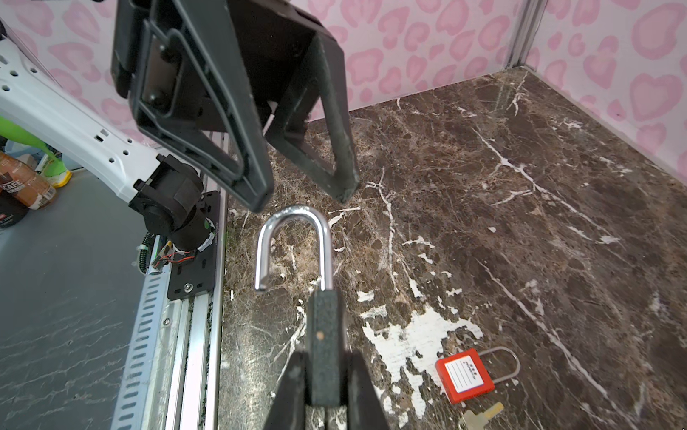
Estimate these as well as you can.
Tell me how far into the scene the spot at (x=156, y=70) sits, measured from the camera.

11 cm

Tell me how far into the scene the black padlock at (x=324, y=337) sits, measured from the camera.

8 cm

Tell me how far into the scene the spot at (x=207, y=16) sits, measured from the camera.

10 cm

